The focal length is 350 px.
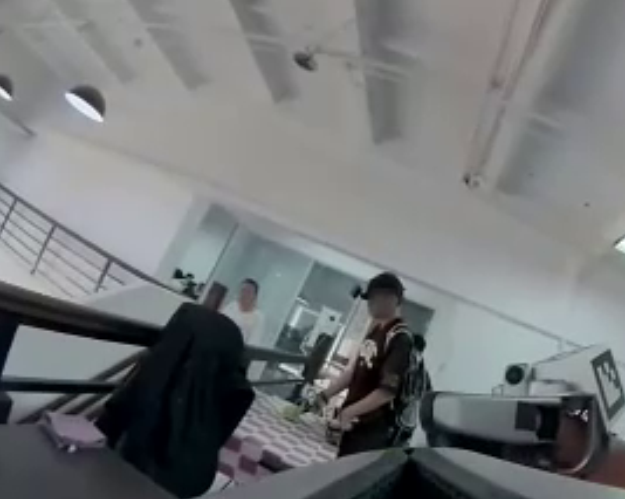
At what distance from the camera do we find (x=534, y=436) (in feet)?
0.666

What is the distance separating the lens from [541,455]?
0.678 feet

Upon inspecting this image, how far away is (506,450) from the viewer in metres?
0.205

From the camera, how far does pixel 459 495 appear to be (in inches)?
2.72

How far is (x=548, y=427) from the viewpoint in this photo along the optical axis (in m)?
0.210

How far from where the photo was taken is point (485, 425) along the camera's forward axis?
8.00 inches
